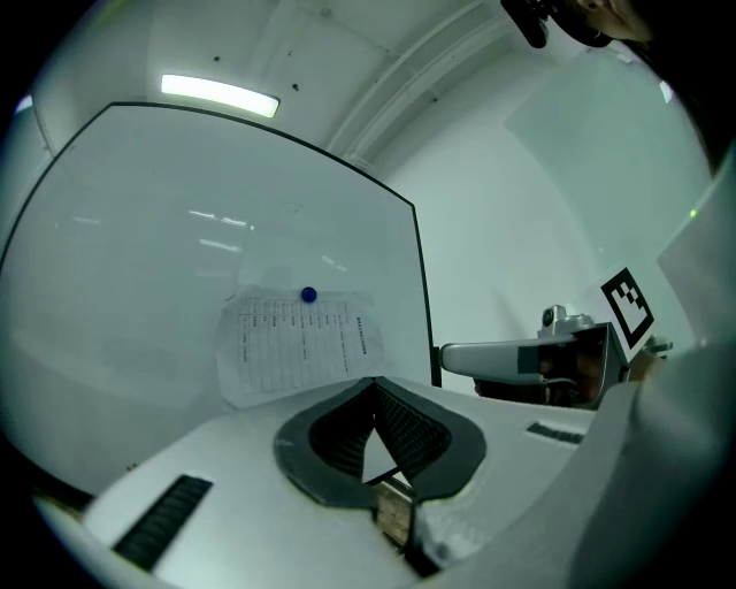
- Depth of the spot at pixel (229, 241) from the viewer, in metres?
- 0.260 metres.
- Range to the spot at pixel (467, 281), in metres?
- 0.919 metres.
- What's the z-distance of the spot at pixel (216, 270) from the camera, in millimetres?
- 239 millimetres.
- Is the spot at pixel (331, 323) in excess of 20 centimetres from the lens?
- Yes.
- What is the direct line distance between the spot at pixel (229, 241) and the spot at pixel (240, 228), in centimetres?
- 3.5 centimetres.
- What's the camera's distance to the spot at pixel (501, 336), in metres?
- 0.724 metres.
